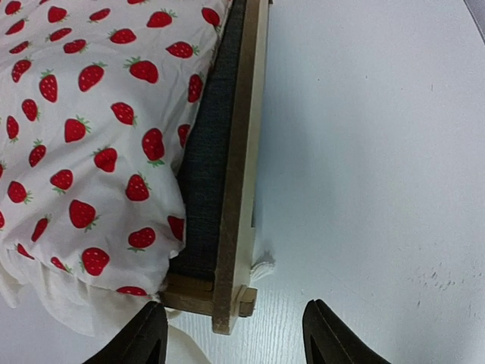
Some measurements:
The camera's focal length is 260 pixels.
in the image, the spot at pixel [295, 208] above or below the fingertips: Above
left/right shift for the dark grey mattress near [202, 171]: Left: 20 mm
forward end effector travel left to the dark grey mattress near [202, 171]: 87 mm
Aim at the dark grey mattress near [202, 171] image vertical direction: Up
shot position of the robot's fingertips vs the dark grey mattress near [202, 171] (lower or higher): Lower
